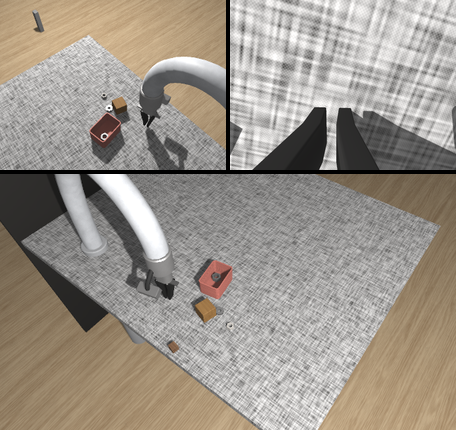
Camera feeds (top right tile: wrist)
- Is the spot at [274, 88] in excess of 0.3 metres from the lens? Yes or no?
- No
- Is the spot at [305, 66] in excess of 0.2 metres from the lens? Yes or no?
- No
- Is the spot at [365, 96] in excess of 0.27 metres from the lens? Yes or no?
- No
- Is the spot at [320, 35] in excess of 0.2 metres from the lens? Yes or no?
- No
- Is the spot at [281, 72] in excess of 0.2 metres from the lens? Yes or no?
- No
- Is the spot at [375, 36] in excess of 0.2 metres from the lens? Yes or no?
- No
